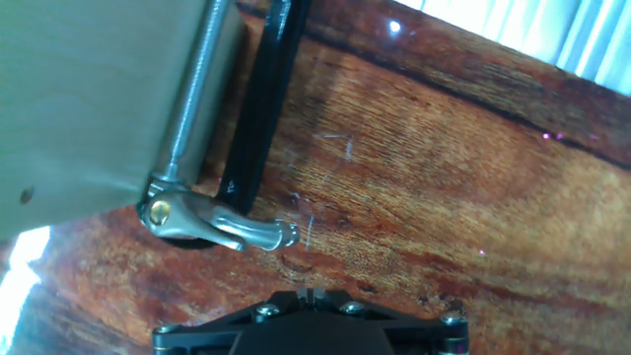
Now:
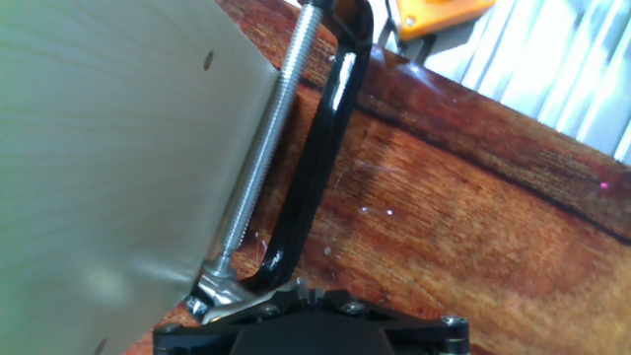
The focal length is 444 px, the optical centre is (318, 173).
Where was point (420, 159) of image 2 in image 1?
[370, 80]
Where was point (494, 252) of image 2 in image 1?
[446, 165]
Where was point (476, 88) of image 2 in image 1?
[421, 8]
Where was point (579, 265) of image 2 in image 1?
[528, 171]
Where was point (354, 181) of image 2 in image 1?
[307, 108]
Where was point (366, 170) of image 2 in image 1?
[318, 95]
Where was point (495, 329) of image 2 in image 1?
[453, 238]
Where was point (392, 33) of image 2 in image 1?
out of view
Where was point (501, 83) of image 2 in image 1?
[442, 0]
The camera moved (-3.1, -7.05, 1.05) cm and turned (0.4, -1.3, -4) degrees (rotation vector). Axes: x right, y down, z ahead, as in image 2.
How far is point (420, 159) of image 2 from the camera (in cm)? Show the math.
Match in image 1: (370, 80)
Lens distortion: small
Corrected for the turn = (370, 80) rotated by (-0.4, 1.3, 4) degrees = (386, 87)
Parallax in y = 87 - 159 = -72 px
Pixels from centre = 87 - 173 = -86 px
Depth = (focal length · move down - pixels from centre · move ahead) / parallax = (444 · (-7.05) - (-86) · 1.05) / (-72) = (-3130.2 - (-90.3)) / (-72) = -3039.9 / (-72) = 42.2 cm
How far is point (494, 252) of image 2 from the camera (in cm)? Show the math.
Match in image 1: (446, 165)
Lens distortion: small
Corrected for the turn = (446, 165) rotated by (-0.4, 1.3, 4) degrees = (457, 177)
Parallax in y = 177 - 252 = -75 px
Pixels from centre = 177 - 173 = 4 px
Depth = (focal length · move down - pixels from centre · move ahead) / parallax = (444 · (-7.05) - 4 · 1.05) / (-75) = (-3130.2 - 4.2) / (-75) = -3134.4 / (-75) = 41.8 cm
